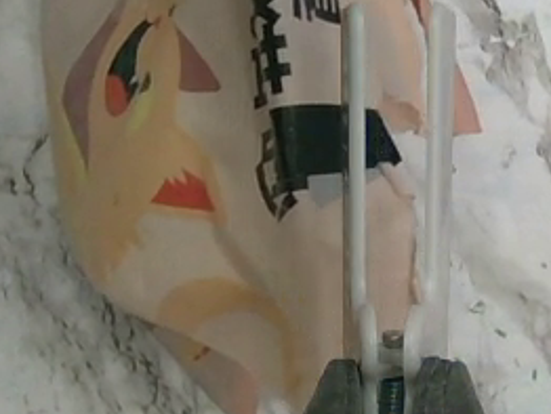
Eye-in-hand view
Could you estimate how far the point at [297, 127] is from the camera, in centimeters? Roughly 21.1 cm from the viewpoint.
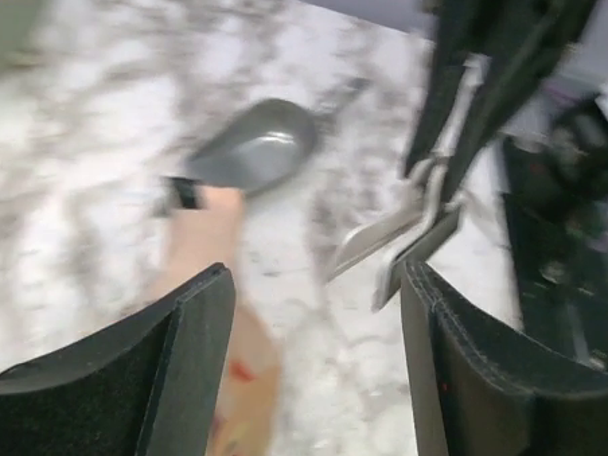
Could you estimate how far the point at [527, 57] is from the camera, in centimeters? Roughly 19.1 cm from the viewpoint.
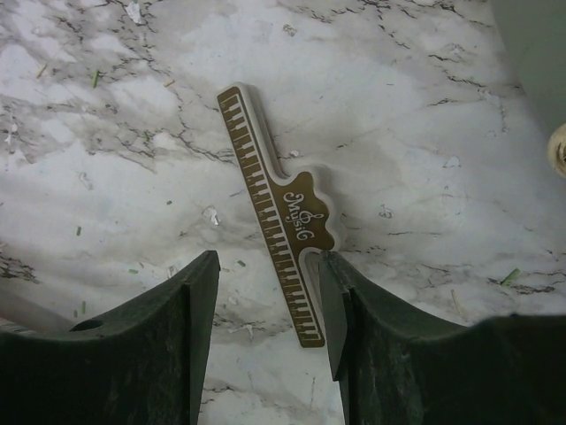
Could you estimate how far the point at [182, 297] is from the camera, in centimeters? Roughly 9.5 cm from the viewpoint.
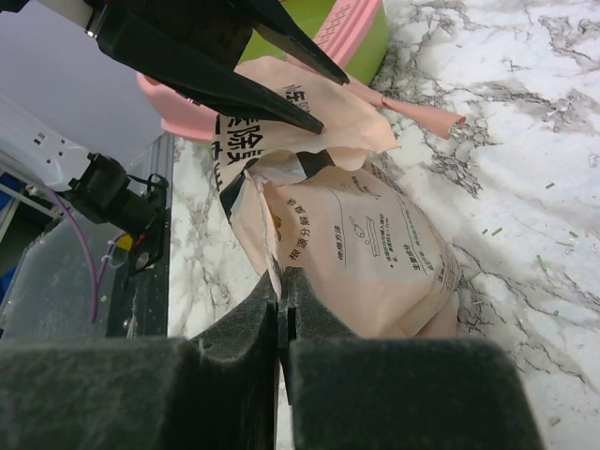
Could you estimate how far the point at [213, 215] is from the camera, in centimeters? Roughly 53.8 cm from the viewpoint.
